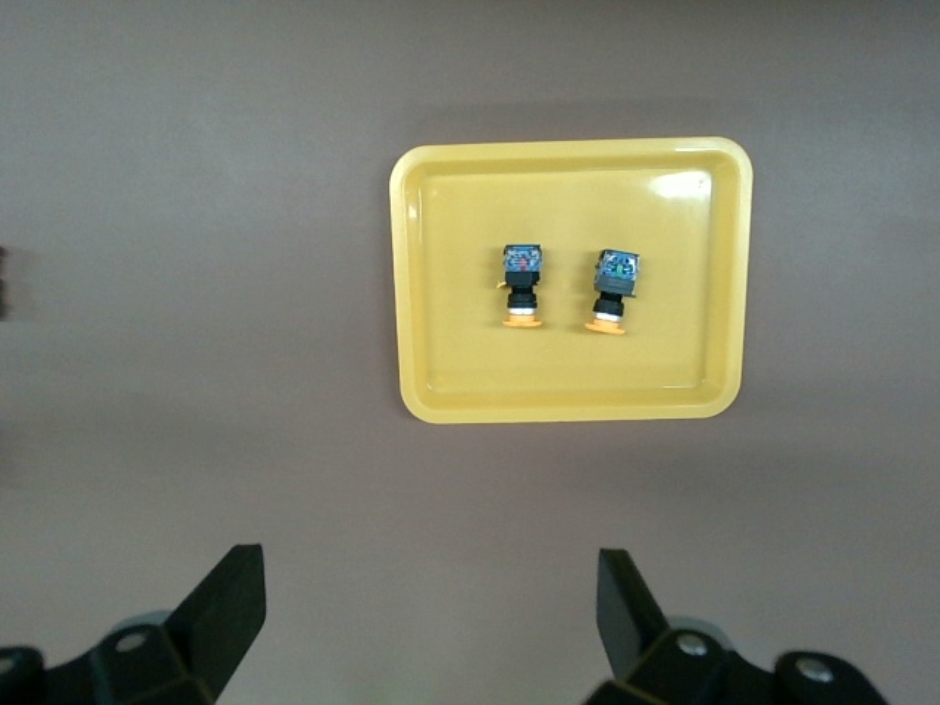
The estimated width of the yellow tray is 12.9 in.
